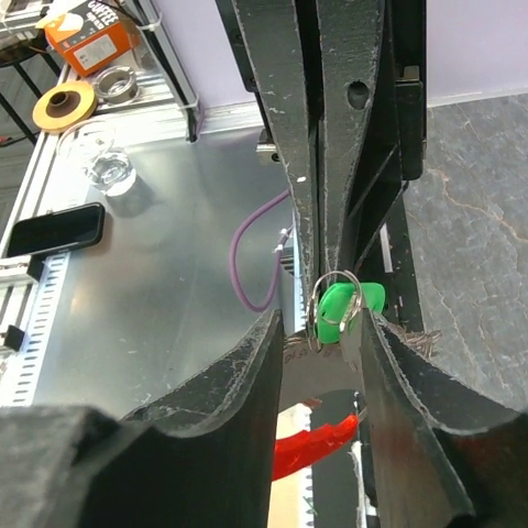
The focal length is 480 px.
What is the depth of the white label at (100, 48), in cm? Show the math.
Actual size ≈ 7.2 cm
Edge pixels: (79, 61), (112, 42)
Apparent size = √((112 - 79)² + (61 - 42)²) = 38 px
Distance from the camera = focal length × actual size / apparent size = 480 × 7.2 / 38 = 90.9 cm
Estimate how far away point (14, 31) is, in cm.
105.2
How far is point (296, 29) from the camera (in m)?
0.15
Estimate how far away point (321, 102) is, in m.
0.17
